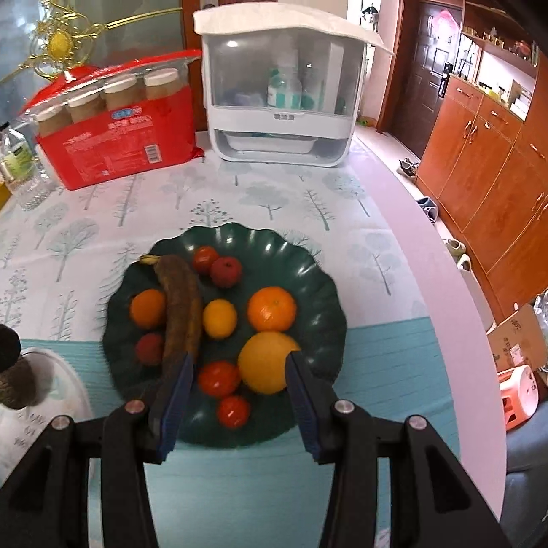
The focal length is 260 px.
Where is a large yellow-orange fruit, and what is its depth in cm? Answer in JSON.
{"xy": [265, 363], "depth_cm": 19.4}
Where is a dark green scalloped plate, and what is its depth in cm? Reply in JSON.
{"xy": [305, 261], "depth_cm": 27.5}
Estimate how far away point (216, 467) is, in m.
0.19
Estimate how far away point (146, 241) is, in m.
0.33
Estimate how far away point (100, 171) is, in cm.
39.6
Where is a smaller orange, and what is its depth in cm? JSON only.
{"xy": [148, 309], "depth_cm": 23.3}
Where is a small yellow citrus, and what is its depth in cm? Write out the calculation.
Pixel: (221, 319)
Edge pixels: (220, 299), (220, 339)
Size in the image = 339 - 299 = 40 px
Physical size ≈ 3.7 cm
Distance = focal length * physical size / size in the image = 260 * 3.7 / 40 = 24.1 cm
